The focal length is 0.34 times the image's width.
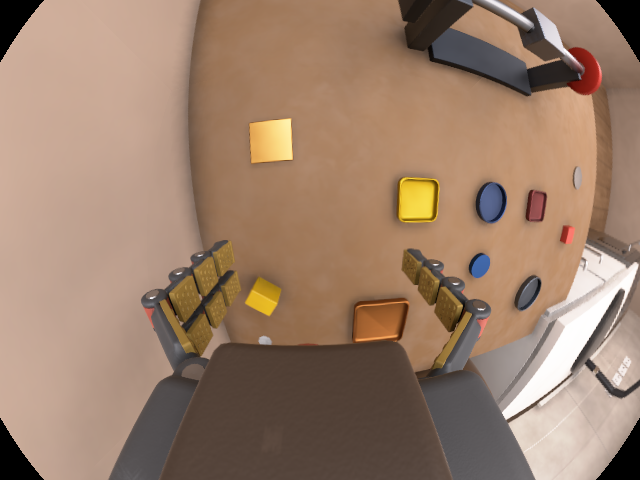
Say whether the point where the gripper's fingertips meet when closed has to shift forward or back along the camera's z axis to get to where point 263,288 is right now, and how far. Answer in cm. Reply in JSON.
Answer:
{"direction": "forward", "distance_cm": 12.7}

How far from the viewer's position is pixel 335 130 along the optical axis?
0.819 ft

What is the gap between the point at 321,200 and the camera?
0.917 ft

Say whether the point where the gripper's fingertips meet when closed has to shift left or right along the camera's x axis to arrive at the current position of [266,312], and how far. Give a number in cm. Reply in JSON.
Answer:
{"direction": "left", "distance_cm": 7.4}

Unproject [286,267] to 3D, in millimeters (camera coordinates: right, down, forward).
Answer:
(-48, 39, 311)

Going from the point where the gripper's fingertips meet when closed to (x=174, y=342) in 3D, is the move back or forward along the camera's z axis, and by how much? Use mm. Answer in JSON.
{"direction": "back", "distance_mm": 110}

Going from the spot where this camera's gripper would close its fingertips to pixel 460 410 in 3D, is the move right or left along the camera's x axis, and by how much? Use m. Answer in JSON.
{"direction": "right", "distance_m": 0.031}

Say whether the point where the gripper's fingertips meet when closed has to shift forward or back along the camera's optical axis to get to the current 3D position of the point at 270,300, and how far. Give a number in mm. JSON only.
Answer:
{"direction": "forward", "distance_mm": 115}

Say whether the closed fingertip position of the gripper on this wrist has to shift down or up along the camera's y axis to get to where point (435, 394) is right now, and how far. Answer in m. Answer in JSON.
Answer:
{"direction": "down", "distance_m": 0.017}

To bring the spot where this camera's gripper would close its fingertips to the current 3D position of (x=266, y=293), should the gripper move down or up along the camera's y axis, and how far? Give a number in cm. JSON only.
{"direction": "down", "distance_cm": 5.5}

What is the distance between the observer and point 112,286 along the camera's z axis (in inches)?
4.93

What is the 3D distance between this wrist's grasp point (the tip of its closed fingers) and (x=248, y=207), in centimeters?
16.0

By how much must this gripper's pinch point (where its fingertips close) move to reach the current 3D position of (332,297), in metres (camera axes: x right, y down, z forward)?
(0.020, 0.070, 0.160)

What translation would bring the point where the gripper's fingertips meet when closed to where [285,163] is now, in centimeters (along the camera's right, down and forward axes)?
(-4.2, -11.4, 9.5)

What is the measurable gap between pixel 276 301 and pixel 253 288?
3.6 centimetres

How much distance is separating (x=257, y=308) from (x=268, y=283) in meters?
0.042

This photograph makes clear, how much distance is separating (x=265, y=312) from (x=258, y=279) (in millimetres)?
49

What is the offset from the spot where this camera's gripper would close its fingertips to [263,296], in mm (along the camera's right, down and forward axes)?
(-75, 57, 113)

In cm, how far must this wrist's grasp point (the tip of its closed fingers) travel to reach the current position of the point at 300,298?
17.8

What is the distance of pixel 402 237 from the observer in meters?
0.297
